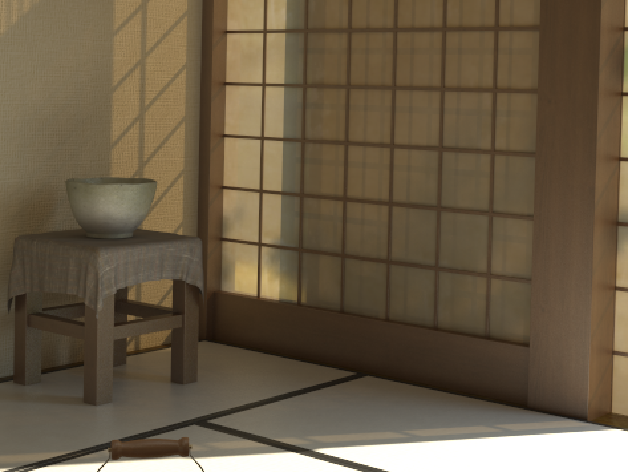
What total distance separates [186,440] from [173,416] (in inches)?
98.3

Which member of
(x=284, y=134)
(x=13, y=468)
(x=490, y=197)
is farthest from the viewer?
(x=284, y=134)

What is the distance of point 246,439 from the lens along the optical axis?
13.6 feet

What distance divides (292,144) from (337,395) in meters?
1.27

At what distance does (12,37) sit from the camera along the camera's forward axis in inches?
191

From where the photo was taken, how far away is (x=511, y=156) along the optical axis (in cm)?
466

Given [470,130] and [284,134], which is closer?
[470,130]

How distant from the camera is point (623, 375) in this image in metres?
4.54

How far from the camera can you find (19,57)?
488 centimetres

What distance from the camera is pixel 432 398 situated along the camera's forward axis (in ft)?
15.5

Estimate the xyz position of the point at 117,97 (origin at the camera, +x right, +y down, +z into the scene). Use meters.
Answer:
(-0.87, -0.62, 5.28)

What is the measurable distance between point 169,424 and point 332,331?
117 cm

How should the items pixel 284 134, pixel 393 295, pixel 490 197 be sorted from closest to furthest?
1. pixel 490 197
2. pixel 393 295
3. pixel 284 134

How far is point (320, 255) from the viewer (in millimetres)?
5358

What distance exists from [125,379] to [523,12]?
7.20 ft

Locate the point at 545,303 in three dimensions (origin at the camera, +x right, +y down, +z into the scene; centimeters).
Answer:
(89, 26, 451)

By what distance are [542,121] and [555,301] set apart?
69 centimetres

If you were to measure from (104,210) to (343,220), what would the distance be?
3.67 feet

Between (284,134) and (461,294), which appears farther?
(284,134)

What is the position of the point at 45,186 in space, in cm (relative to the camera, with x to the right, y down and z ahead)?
(-113, -21, 505)

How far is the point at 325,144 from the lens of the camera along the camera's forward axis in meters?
5.29

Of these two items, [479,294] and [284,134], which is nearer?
[479,294]

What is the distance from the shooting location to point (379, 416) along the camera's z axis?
4440mm
